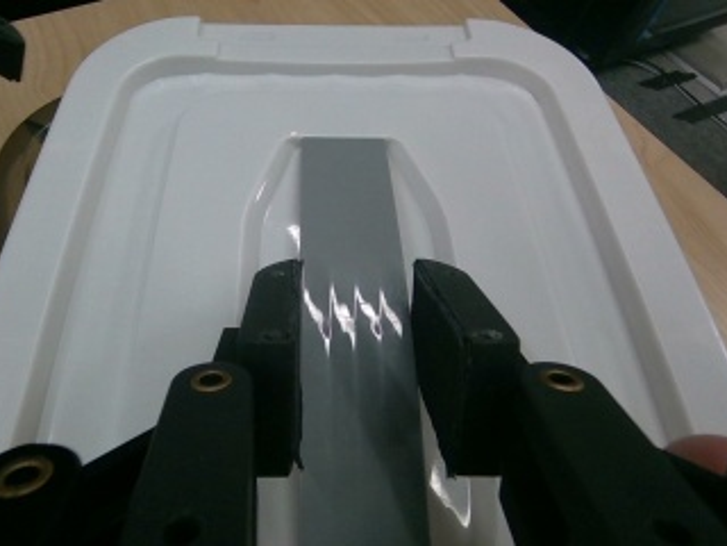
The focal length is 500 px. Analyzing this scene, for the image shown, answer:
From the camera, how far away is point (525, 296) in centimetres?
14.4

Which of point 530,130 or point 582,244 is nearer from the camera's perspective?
point 582,244

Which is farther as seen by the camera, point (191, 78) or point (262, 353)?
point (191, 78)

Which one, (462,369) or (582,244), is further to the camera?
(582,244)

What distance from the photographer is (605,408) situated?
6.7 centimetres

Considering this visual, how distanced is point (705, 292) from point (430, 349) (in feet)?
0.944

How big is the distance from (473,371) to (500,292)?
0.073 m

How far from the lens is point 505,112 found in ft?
0.603

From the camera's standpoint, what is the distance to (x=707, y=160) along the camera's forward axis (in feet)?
4.292

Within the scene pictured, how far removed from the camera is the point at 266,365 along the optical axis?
0.241 ft

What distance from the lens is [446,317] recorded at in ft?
0.271

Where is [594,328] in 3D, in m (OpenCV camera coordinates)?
(0.061, 0.015, 0.138)

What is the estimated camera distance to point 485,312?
0.270 ft

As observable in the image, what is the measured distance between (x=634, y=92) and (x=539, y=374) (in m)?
1.599

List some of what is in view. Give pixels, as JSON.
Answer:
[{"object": "grey handle", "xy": [353, 228]}]

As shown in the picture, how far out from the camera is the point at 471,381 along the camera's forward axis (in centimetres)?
7.5

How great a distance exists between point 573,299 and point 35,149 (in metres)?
0.171

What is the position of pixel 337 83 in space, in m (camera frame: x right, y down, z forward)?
(-0.010, -0.070, 0.182)
